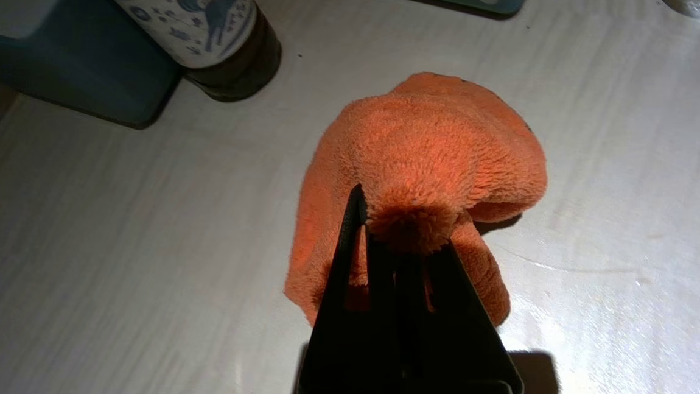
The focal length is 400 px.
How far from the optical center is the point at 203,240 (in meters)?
0.234

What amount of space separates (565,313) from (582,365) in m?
0.022

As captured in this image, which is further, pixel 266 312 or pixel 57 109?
pixel 57 109

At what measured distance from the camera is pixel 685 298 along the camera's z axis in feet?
0.540

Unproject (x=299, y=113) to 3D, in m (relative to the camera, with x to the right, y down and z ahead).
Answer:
(-0.032, -0.052, 0.248)

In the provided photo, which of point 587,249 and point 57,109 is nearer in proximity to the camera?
point 587,249

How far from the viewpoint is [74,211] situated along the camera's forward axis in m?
0.268

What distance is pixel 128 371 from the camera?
21.7 cm

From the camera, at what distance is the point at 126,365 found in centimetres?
21.9

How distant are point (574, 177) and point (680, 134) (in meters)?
0.053

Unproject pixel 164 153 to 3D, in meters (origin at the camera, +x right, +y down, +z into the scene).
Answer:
(-0.125, -0.029, 0.265)

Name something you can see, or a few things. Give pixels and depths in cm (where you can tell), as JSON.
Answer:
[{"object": "printed label", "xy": [205, 31], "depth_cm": 21.6}, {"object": "fluffy orange terry cloth", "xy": [423, 160]}, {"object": "pale wood-grain desk", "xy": [113, 239], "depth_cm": 25.1}, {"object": "teal box", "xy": [66, 63], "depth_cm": 22.5}]

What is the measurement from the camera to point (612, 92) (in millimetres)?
204

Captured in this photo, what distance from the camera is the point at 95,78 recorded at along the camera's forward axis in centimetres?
24.0

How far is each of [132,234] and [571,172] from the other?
0.840 feet

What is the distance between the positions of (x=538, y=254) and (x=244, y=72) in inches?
7.71

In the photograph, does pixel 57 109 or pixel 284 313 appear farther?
pixel 57 109

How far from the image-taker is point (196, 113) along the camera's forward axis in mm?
270
